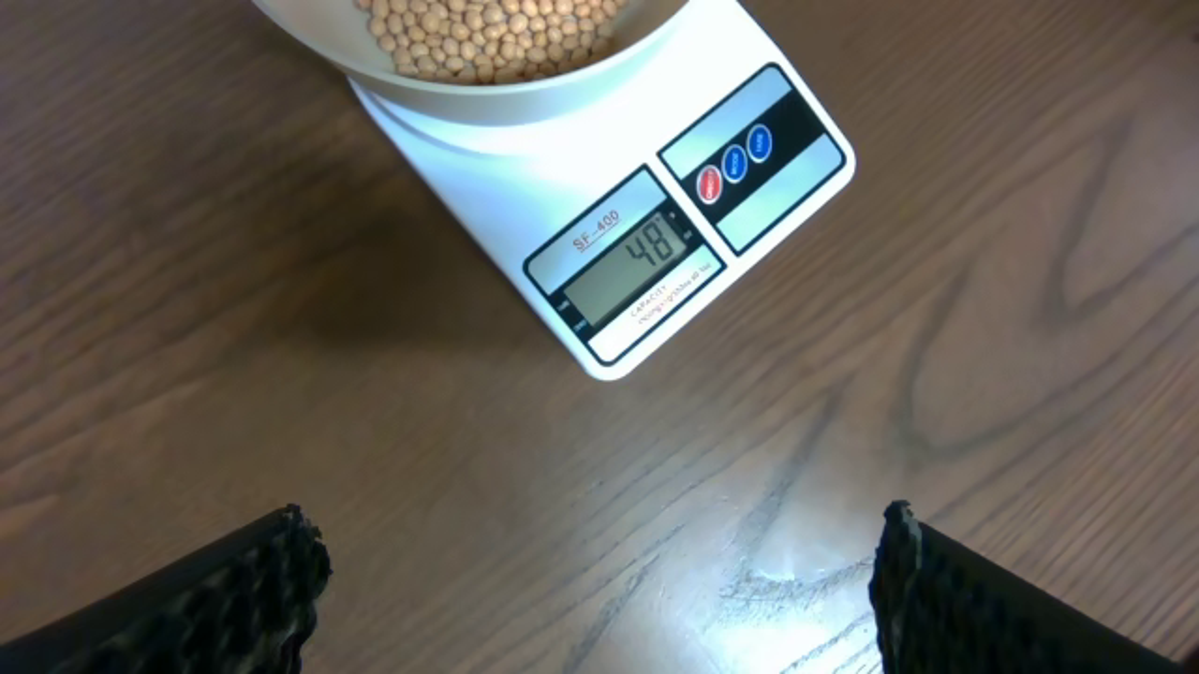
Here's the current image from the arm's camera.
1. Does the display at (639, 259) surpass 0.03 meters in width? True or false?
False
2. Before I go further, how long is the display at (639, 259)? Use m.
0.052
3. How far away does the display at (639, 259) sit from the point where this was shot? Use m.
0.252
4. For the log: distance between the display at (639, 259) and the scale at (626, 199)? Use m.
0.025
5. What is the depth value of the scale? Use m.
0.252
